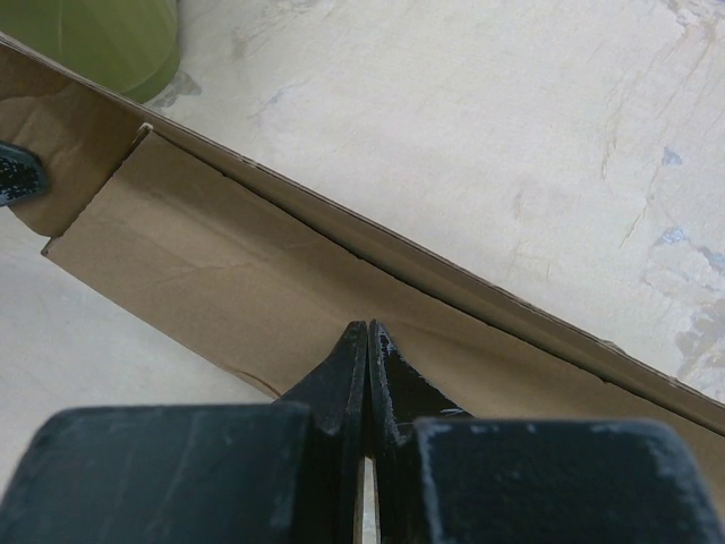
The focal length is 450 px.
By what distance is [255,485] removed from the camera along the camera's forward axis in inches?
1.20

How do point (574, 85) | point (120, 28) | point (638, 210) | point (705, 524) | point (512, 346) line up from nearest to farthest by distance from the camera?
point (705, 524) → point (512, 346) → point (120, 28) → point (638, 210) → point (574, 85)

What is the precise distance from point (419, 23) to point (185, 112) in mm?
223

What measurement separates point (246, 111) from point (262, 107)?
0.014 metres

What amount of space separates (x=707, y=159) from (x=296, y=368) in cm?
39.1

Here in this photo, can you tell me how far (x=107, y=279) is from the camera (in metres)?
0.152

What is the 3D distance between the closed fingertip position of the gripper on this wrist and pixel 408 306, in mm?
18

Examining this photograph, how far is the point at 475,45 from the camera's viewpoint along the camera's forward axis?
1.290 ft

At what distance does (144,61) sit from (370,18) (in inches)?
7.80

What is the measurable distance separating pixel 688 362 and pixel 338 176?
0.296m

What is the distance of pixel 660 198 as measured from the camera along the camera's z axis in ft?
1.156

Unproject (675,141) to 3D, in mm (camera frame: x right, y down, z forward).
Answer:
(253, -115, 366)

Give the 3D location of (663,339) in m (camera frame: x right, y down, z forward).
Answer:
(0.213, 0.044, 0.322)

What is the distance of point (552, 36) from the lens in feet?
1.298

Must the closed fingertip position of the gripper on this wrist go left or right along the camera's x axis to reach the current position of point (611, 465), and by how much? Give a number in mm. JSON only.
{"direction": "right", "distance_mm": 18}

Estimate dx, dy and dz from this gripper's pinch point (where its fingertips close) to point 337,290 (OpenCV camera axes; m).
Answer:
(-0.011, -0.014, 0.008)

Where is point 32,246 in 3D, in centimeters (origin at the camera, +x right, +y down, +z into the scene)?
(-26.7, -2.6, 34.6)

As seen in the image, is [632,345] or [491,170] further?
[491,170]

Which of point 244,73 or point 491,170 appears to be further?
point 244,73

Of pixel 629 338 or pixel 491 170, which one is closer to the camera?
pixel 629 338

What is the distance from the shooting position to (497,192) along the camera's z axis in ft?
1.164

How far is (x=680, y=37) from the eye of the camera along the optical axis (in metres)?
0.394

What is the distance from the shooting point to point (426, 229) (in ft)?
1.138

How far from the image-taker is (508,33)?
39.7 centimetres

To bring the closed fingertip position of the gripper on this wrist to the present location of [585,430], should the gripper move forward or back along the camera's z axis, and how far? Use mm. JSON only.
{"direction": "back", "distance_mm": 117}

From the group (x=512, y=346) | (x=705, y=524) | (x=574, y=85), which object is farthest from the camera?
(x=574, y=85)

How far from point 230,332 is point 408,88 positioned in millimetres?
305
